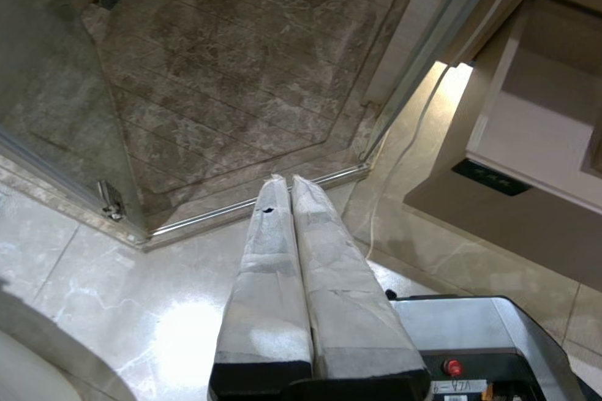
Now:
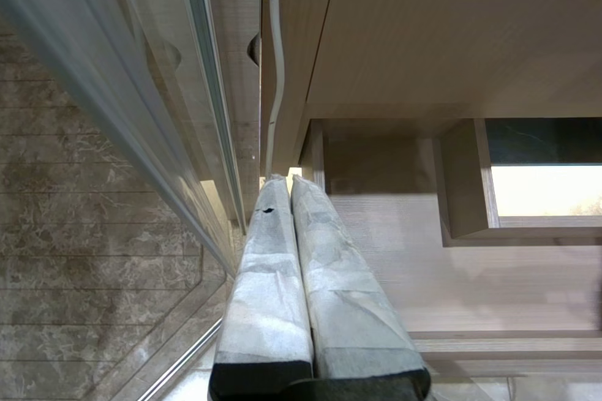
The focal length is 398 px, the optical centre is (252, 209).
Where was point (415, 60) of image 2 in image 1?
out of view
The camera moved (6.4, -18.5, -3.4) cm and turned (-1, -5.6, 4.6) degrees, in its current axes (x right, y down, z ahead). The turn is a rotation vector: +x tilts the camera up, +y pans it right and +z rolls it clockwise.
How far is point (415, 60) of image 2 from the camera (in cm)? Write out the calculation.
Same point in image 1: out of view, so can't triangulate
Depth by eye ≈ 41.0 cm
